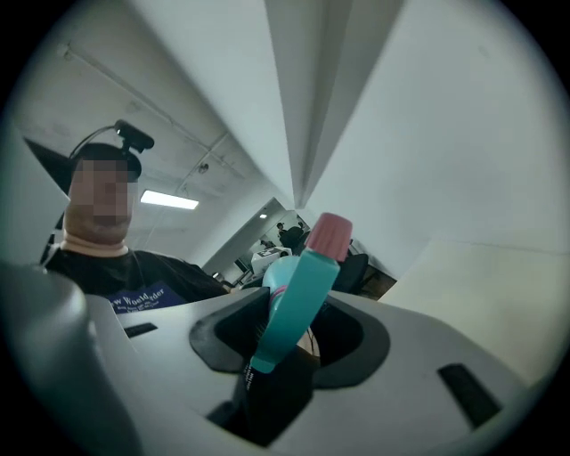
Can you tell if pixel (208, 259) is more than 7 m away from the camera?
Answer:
no
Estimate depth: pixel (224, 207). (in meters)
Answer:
around 3.54 m
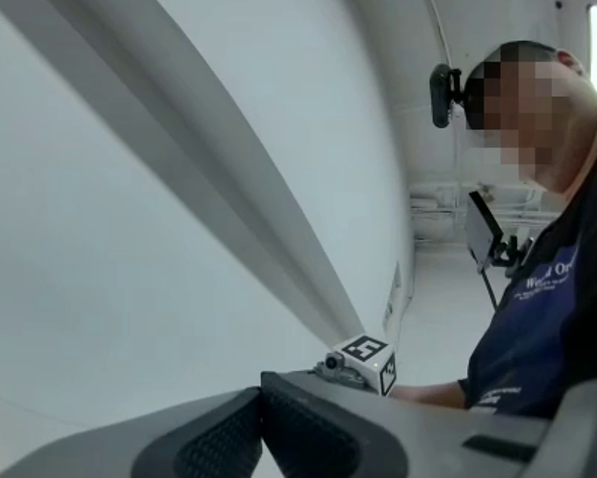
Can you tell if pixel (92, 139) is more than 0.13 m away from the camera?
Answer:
yes
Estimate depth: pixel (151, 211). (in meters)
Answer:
around 0.41 m
